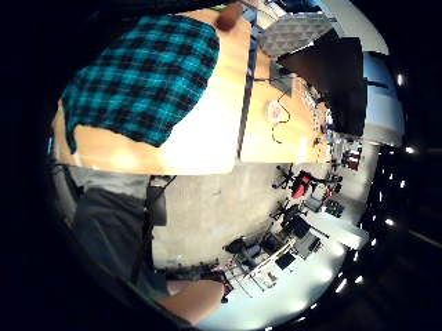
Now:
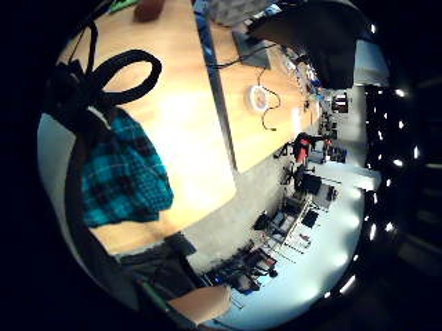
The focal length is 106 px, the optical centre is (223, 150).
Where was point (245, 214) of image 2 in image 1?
[223, 229]
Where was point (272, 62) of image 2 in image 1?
[294, 93]
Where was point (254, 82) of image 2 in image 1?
[275, 99]
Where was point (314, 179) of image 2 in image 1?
[303, 224]
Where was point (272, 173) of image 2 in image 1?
[265, 201]
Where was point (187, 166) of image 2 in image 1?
[210, 122]
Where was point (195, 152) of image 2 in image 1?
[220, 117]
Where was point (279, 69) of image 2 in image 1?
[298, 99]
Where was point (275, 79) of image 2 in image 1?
[293, 104]
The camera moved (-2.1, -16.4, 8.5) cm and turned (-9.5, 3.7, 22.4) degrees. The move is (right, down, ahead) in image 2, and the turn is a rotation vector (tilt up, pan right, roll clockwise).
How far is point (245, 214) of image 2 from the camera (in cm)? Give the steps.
Match in image 1: (223, 229)
Lens distortion: too large to triangulate
Depth by eye ~ 198.8 cm
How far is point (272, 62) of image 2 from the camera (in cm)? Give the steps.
Match in image 1: (294, 93)
Lens distortion: too large to triangulate
Depth by eye ~ 46.2 cm
